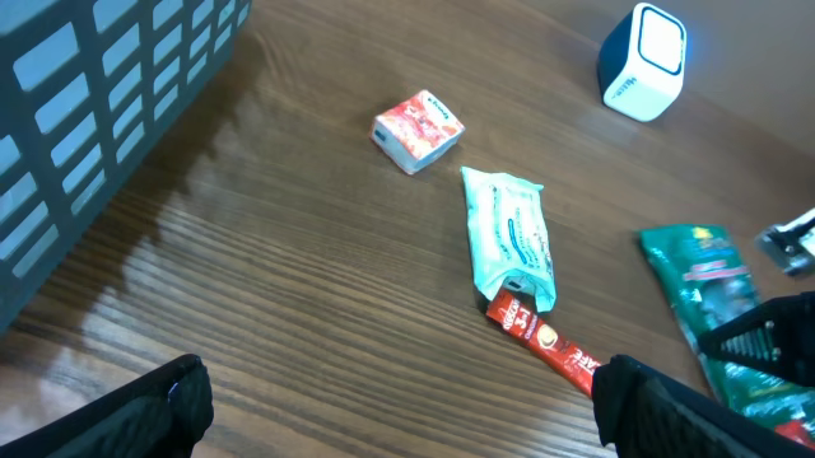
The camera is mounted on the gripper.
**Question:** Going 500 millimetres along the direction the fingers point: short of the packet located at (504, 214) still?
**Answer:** Nope.

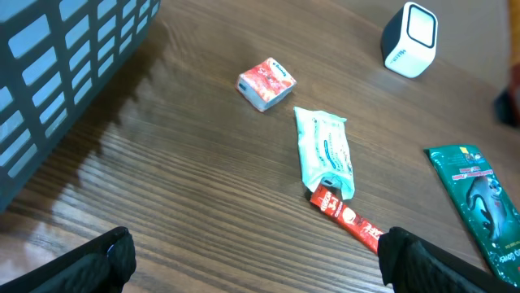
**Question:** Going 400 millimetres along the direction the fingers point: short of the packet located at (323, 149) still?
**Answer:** Nope.

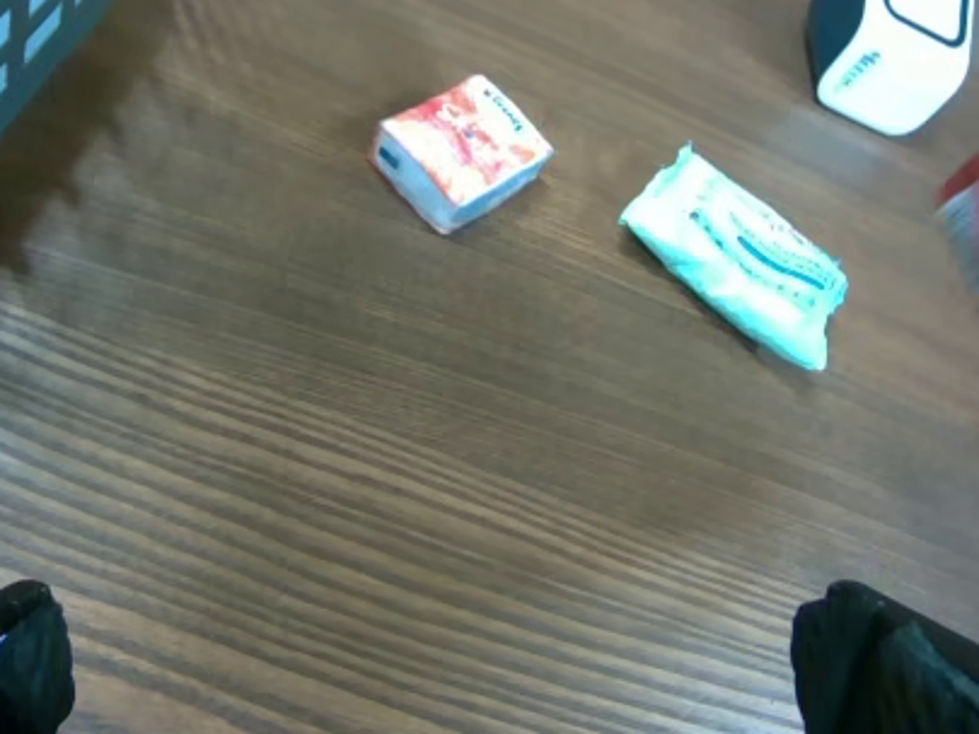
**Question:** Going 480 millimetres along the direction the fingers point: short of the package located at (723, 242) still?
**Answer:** Nope.

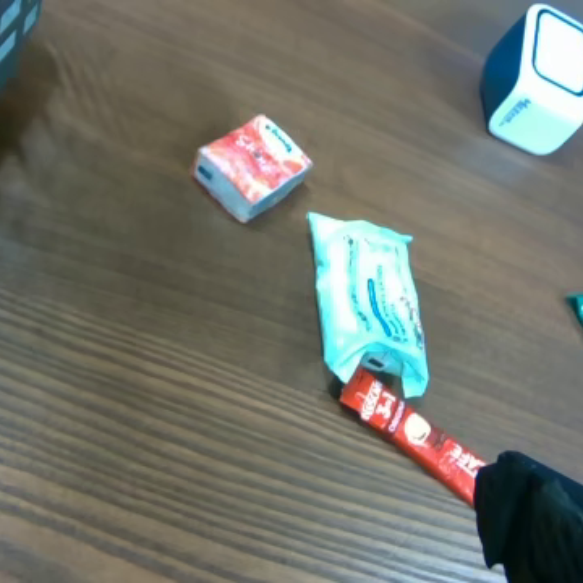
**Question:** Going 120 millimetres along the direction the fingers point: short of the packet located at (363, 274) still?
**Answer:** Yep.

